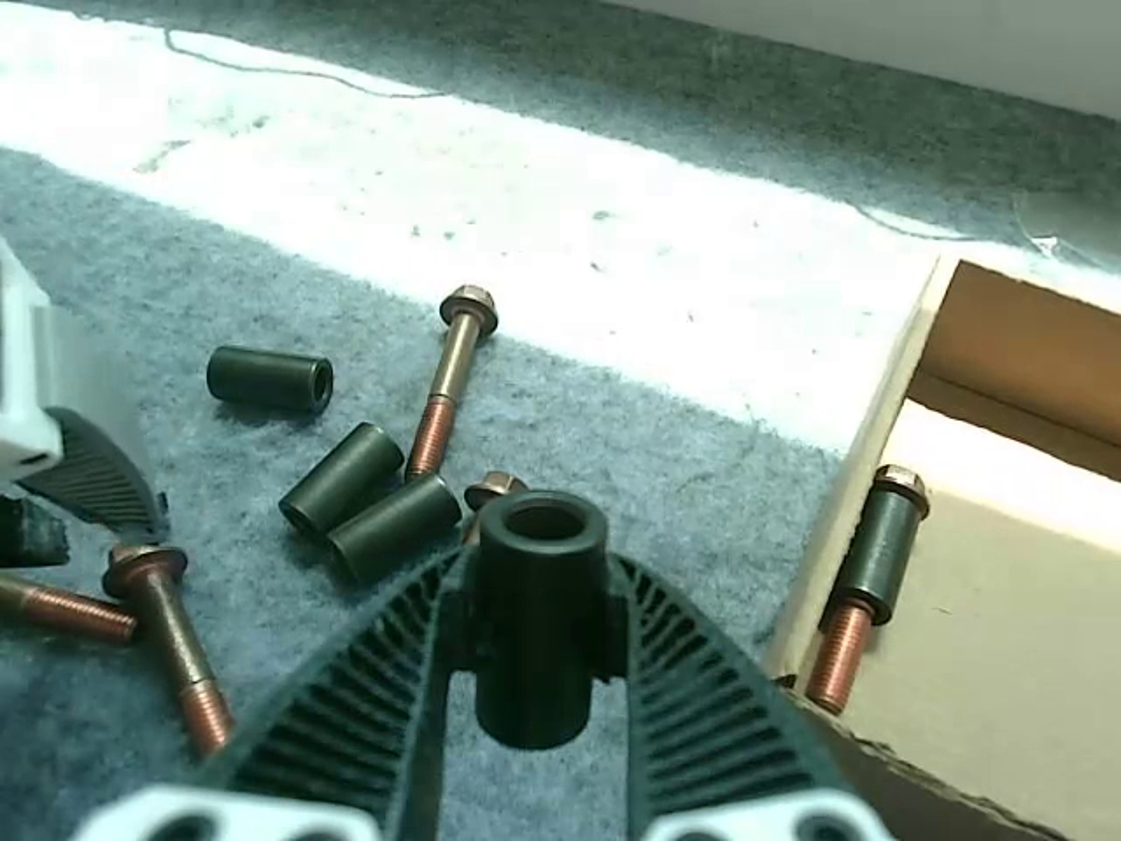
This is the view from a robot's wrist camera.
Measured end to end, the upright sleeve is approximately 3.9 cm.
The camera sees the upright sleeve at a depth of 11.5 cm.
The upright sleeve has a width of 2.1 cm.
